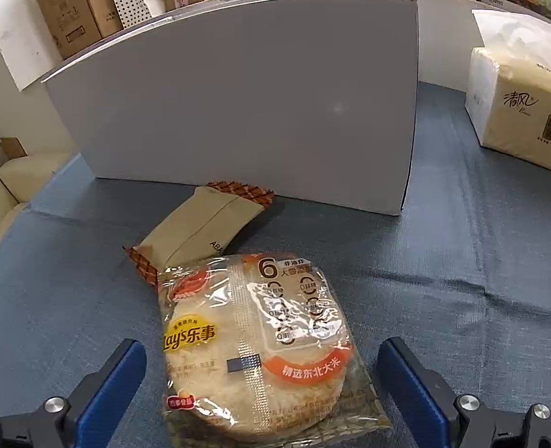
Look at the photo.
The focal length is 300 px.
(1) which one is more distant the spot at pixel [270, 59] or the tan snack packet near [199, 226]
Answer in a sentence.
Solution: Of the spot at pixel [270, 59] and the tan snack packet near [199, 226], the one with the larger depth is the tan snack packet near [199, 226].
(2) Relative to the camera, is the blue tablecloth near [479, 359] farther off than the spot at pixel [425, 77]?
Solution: no
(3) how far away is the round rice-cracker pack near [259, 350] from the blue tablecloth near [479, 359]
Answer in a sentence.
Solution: The distance from the blue tablecloth near [479, 359] to the round rice-cracker pack near [259, 350] is 10.0 centimetres.
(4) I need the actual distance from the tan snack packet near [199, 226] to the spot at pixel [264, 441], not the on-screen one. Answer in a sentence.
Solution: A string stretched from the tan snack packet near [199, 226] to the spot at pixel [264, 441] would measure 11.2 centimetres.
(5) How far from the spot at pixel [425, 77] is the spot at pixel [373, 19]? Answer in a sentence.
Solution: The distance separating the spot at pixel [373, 19] and the spot at pixel [425, 77] is roughly 27.9 centimetres.
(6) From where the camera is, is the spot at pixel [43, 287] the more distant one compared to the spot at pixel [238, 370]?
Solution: yes
